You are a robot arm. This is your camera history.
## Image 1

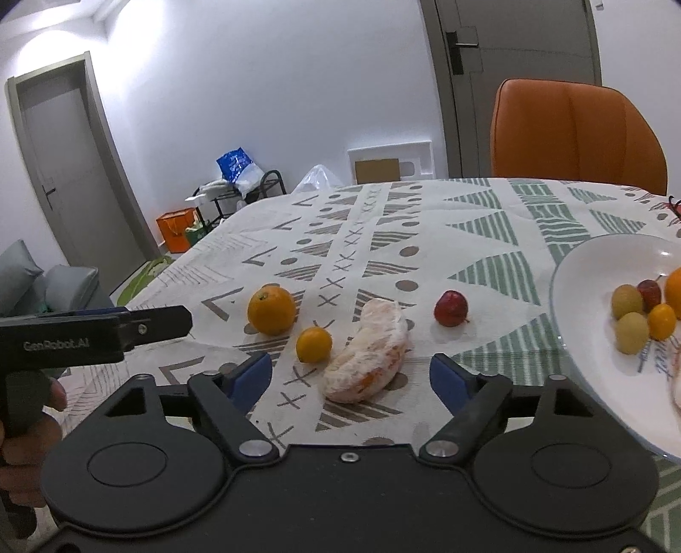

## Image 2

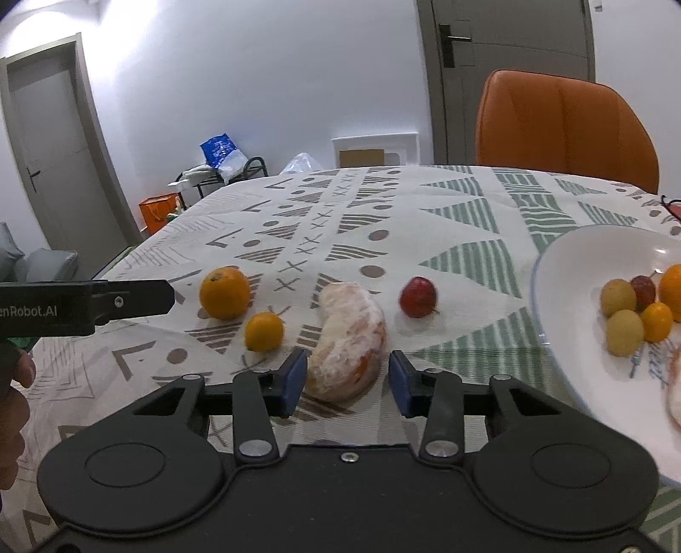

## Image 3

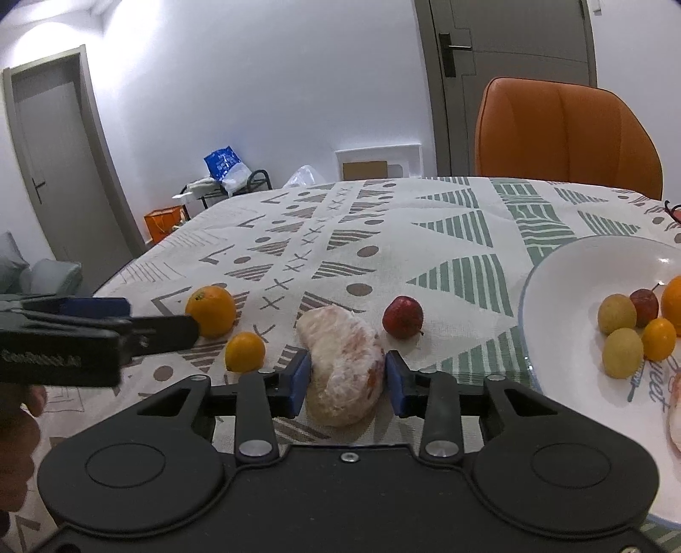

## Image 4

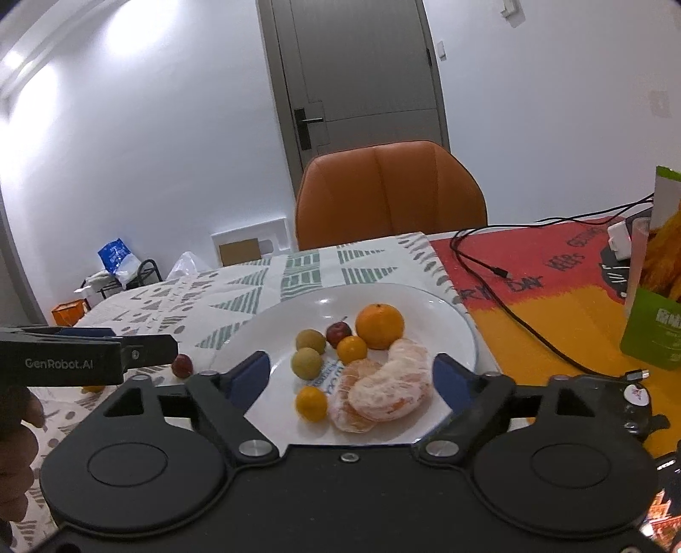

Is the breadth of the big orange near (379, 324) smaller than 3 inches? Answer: Yes.
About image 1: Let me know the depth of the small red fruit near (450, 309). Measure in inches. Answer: About 8.2 inches.
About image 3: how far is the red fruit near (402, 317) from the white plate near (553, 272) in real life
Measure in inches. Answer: Roughly 3.8 inches.
